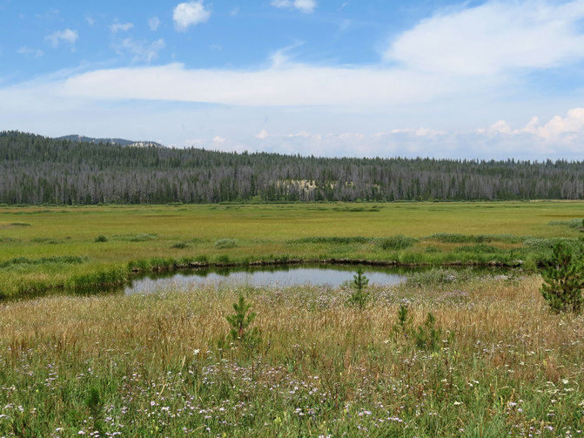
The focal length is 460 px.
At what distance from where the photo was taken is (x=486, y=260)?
37.1 metres

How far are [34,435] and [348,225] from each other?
61509mm

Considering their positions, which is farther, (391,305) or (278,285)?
(278,285)

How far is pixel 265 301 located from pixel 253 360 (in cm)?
1077

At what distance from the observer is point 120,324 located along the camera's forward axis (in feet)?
35.9

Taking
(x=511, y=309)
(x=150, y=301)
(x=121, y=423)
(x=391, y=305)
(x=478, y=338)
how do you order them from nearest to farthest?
(x=121, y=423), (x=478, y=338), (x=511, y=309), (x=391, y=305), (x=150, y=301)

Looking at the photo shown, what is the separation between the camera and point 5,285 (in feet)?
85.7

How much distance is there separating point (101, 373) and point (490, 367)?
212 inches

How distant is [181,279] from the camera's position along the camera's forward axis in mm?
31160

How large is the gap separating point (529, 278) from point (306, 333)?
66.6ft

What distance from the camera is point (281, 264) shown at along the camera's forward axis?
1539 inches

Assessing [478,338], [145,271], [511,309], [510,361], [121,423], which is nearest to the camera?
[121,423]

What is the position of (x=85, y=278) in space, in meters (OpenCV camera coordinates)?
(-13.37, 3.85, 30.08)

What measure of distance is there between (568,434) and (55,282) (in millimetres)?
29980

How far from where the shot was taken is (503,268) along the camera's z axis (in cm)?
3516

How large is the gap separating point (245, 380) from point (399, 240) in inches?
1591

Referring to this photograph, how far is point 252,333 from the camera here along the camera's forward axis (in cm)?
796

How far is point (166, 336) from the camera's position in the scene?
8.64 meters

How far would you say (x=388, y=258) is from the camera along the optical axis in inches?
1516

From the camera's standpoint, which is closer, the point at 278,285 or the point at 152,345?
the point at 152,345

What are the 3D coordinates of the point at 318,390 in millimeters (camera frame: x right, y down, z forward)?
(330, 2093, 5670)

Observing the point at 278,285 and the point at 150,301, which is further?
the point at 278,285

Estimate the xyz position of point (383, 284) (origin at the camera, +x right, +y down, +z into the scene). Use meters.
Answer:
(5.46, 3.91, 27.70)
